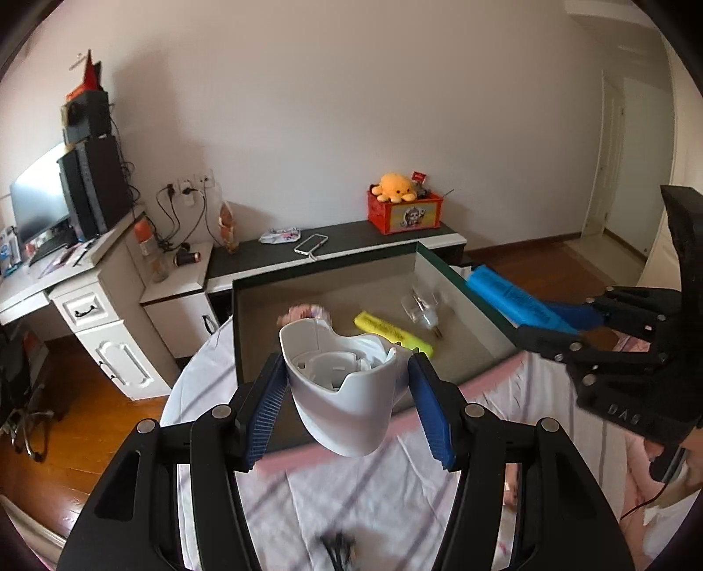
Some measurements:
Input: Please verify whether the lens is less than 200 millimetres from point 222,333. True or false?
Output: false
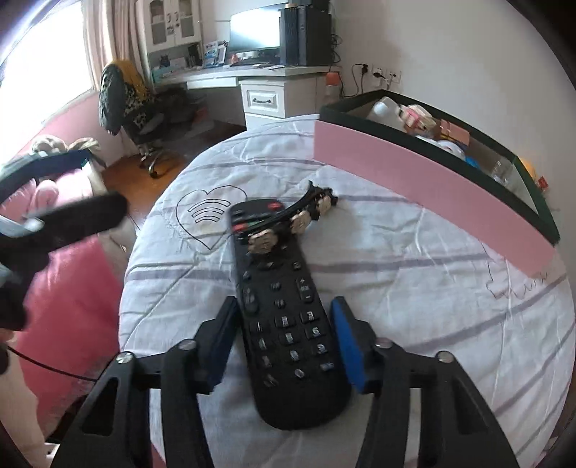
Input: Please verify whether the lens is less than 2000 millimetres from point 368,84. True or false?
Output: true
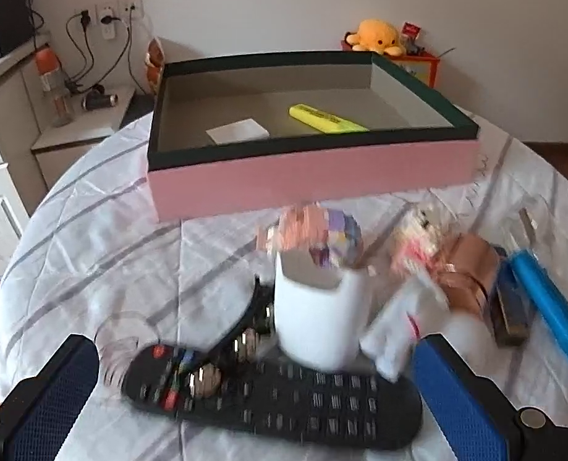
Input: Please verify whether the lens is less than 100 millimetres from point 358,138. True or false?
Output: false
